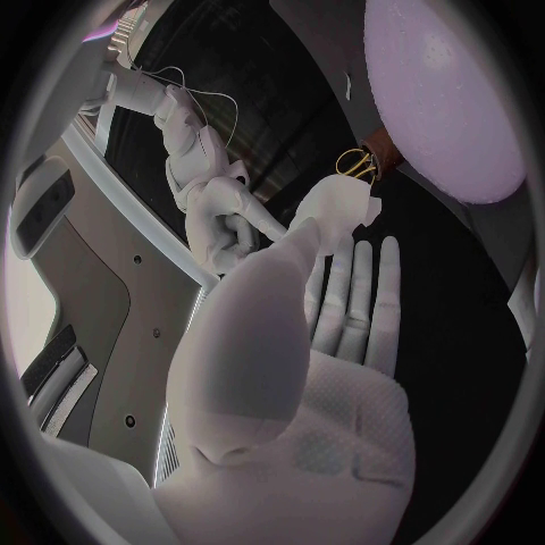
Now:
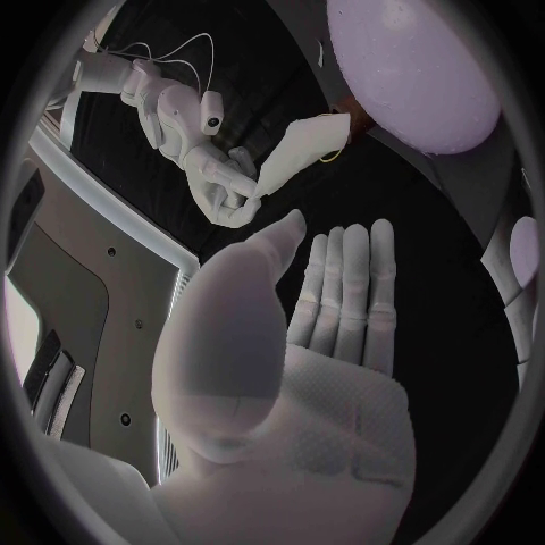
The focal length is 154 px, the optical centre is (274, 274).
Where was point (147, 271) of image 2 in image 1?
[170, 284]
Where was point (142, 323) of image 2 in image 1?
[160, 332]
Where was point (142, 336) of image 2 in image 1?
[158, 346]
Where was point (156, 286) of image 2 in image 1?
[177, 300]
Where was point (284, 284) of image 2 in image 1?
hidden
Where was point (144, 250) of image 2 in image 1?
[169, 263]
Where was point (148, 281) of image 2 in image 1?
[170, 293]
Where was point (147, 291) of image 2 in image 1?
[168, 303]
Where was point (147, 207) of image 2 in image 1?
[175, 223]
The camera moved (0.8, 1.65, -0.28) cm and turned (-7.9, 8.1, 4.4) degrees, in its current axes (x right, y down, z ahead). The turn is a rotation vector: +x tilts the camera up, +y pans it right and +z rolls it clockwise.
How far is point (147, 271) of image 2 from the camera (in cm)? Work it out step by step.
Same point in image 1: (170, 284)
Lens distortion: too large to triangulate
Depth ~ 114.2 cm
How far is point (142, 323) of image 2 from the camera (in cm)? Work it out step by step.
Same point in image 1: (160, 332)
Lens distortion: too large to triangulate
Depth ~ 98.8 cm
